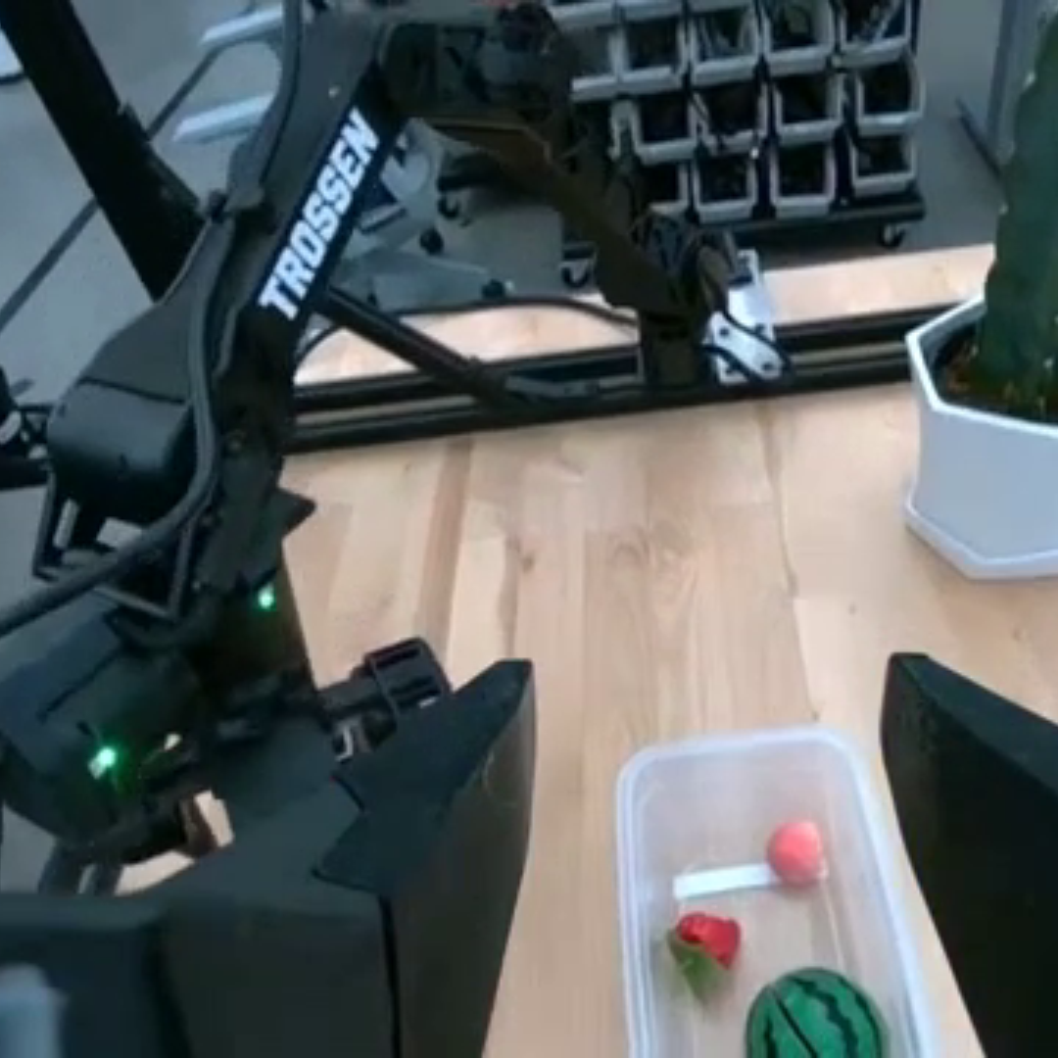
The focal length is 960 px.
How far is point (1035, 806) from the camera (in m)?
0.07
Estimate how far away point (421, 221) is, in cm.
240.3
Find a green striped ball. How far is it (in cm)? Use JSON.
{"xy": [809, 1012], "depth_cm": 40.3}
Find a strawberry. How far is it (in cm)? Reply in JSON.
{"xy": [706, 938], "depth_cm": 45.9}
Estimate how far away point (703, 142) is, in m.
2.18
